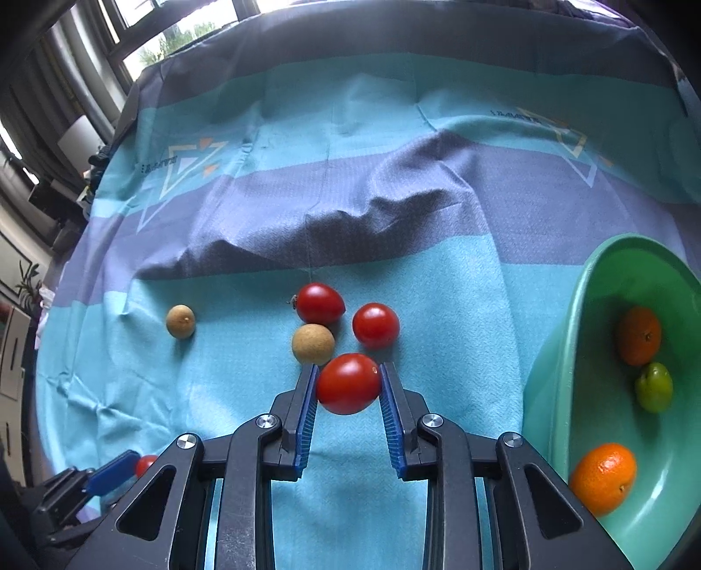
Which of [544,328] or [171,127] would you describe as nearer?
[544,328]

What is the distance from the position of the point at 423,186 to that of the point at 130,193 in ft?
1.614

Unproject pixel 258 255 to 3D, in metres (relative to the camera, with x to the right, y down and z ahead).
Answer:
(-0.066, -0.033, 0.187)

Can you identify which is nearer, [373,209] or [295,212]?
[373,209]

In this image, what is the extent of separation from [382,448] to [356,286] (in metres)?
0.105

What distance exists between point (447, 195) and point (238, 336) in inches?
7.12

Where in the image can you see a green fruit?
(654, 387)

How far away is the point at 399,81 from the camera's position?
0.311 metres

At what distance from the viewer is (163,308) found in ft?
0.662

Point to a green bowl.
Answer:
(556, 351)

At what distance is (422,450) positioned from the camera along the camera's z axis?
7.0 centimetres

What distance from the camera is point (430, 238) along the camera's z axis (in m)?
0.171

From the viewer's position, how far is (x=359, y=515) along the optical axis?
0.383 ft

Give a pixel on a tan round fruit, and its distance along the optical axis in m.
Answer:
[313, 343], 0.154 m

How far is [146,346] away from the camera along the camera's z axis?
0.187 meters

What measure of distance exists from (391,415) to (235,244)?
165 mm

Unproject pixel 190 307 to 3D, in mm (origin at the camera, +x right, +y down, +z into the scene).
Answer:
(-134, 5, 200)

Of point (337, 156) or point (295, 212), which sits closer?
point (295, 212)

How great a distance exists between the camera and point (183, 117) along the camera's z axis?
0.346 meters

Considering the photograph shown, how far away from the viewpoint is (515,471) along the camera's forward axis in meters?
0.052
